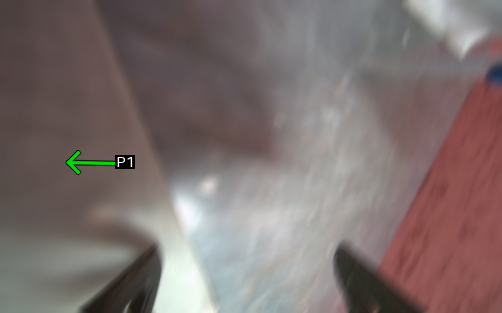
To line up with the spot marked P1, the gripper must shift left.
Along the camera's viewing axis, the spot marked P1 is 6.4 centimeters out.
